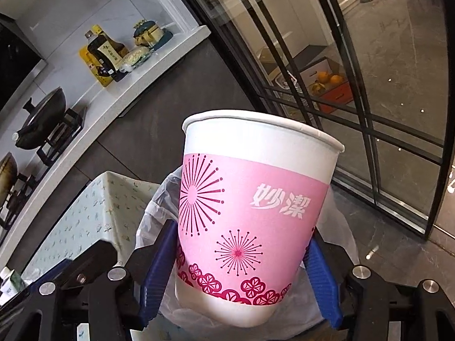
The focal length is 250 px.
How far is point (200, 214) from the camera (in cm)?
9.7
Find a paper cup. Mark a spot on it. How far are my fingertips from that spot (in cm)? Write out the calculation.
Where the fingertips would meet: at (240, 231), depth ≈ 12.9 cm
Paper cup: at (253, 214), depth ≈ 9.1 cm
Forward = object depth - fingertip depth = 9.1 - 12.9 = -3.8 cm
Right of the fingertips ≈ 0.4 cm
Down from the fingertips ≈ -1.7 cm
Straight-line distance = √(forward² + right² + down²) = √((-3.8)² + 0.4² + (-1.7)²) = 4.2 cm
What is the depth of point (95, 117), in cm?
75.3
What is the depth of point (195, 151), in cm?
10.1
